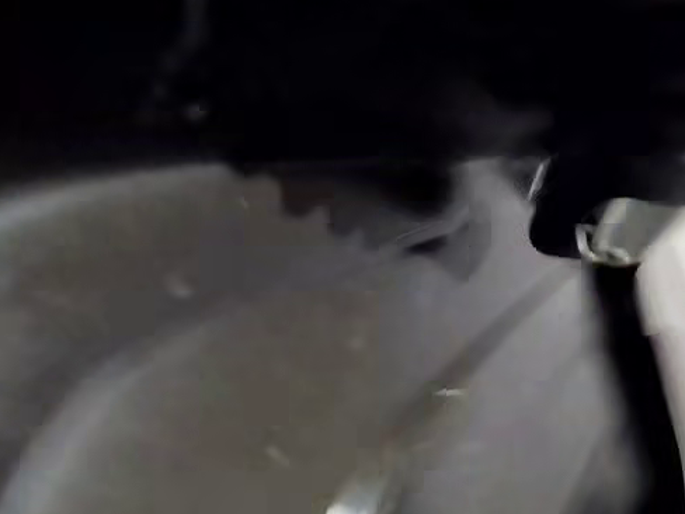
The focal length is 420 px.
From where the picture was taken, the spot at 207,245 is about 7.7 cm away.
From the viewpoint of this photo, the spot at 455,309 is 11.0 cm away.
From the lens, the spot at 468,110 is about 7.6 cm away.
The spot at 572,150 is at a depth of 6.9 cm.
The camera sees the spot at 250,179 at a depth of 8.2 cm.
